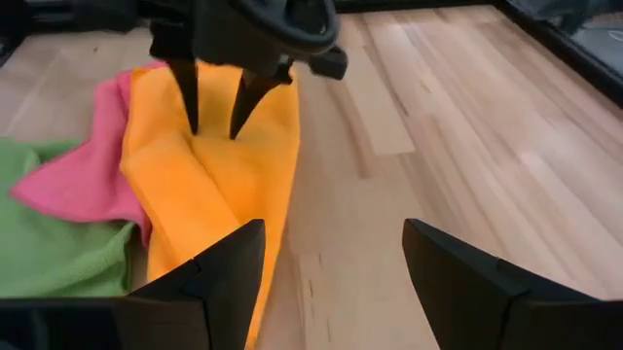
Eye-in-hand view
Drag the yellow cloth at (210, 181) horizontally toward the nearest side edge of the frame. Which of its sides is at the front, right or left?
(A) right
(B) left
(B)
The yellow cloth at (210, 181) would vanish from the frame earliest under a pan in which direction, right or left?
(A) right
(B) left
(A)
